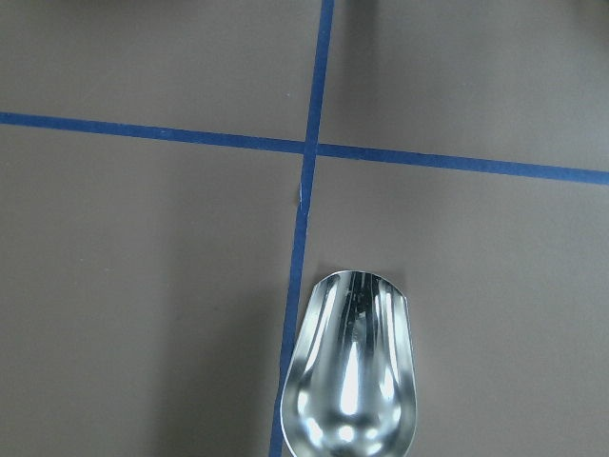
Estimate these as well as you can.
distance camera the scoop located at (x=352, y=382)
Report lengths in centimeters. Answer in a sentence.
It's 32.8 cm away.
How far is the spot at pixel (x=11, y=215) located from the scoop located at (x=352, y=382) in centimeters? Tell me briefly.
Close to 31.4 cm.
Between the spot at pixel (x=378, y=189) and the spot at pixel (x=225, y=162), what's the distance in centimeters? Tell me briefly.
12.7 cm
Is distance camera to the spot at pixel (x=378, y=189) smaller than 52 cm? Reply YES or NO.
YES
